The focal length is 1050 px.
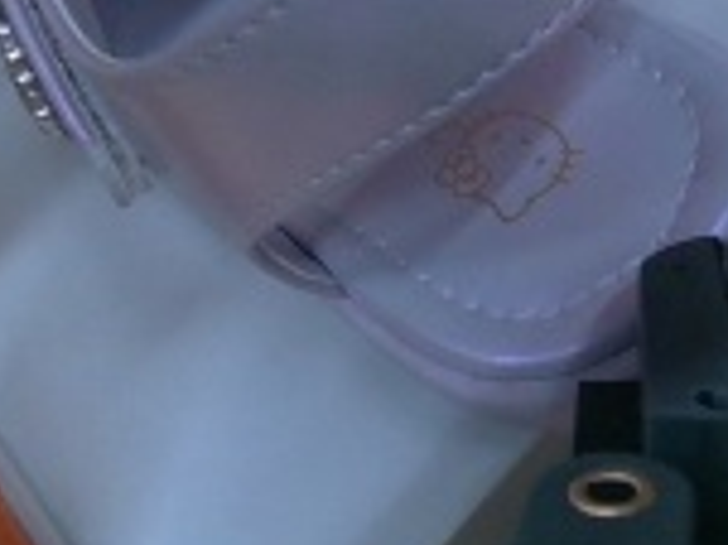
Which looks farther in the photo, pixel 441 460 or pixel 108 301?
pixel 108 301

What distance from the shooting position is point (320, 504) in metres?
0.134

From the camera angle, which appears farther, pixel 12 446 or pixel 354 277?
pixel 12 446

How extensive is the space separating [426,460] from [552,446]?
18mm

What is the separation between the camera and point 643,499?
2.57 inches

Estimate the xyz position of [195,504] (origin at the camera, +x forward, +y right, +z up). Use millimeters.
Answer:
(144, -21, -30)

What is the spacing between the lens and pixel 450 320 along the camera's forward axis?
10.1 centimetres

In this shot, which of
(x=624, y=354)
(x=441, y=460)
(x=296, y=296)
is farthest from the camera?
(x=296, y=296)

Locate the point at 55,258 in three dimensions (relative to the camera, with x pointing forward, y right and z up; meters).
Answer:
(0.182, -0.047, 0.002)

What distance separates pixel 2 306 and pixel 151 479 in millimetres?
48

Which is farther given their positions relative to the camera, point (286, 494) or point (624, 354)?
point (286, 494)

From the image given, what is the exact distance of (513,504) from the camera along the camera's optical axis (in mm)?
120

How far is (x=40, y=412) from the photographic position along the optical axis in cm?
16.6

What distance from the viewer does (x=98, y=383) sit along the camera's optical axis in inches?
6.44

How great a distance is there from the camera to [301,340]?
14.9 centimetres

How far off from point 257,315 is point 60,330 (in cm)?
3.5

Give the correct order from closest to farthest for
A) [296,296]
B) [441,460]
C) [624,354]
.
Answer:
1. [624,354]
2. [441,460]
3. [296,296]

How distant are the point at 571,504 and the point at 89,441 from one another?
10.6 centimetres

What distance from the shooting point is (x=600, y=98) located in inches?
4.15

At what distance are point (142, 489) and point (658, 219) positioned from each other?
3.32 inches

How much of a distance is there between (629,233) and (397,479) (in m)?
0.048

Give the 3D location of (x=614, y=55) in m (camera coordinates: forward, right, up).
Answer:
(0.108, 0.026, 0.023)

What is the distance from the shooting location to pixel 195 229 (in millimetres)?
170
